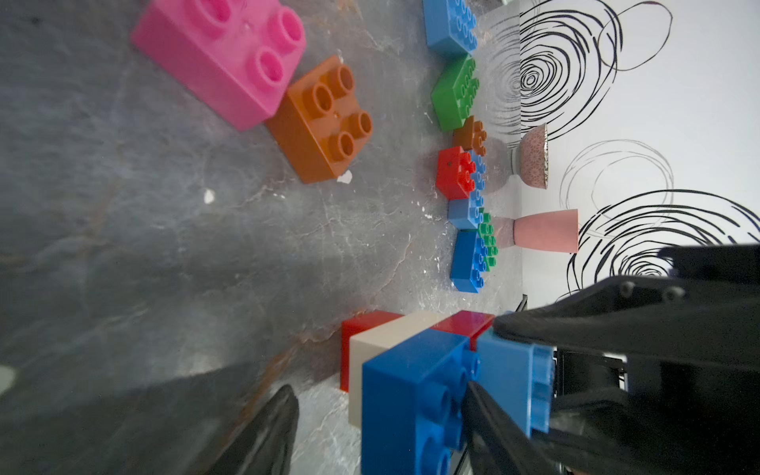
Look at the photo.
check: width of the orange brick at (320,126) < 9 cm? Yes
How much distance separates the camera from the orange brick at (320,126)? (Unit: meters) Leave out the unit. 0.093
